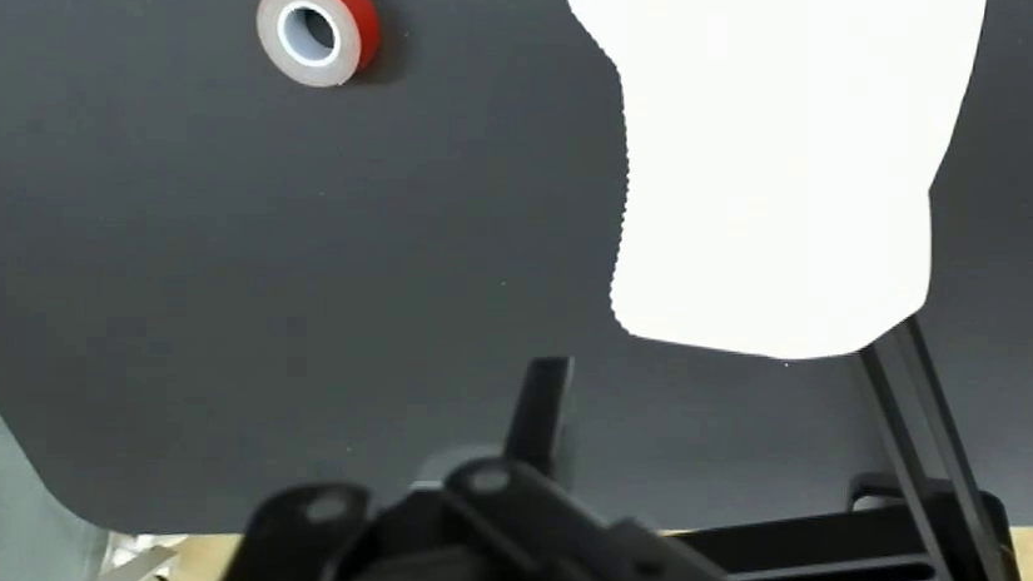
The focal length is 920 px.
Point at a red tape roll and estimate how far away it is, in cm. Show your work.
Position in the image: (316, 9)
Edge pixels: (264, 48), (374, 11)
Apparent size = √((374 - 264)² + (48 - 11)²) = 116 px
Real size ≈ 5.6 cm
Distance from the camera = focal length × real size / apparent size = 920 × 5.6 / 116 = 44.4 cm
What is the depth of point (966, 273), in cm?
47.9
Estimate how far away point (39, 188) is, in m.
0.538
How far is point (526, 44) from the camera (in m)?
0.450
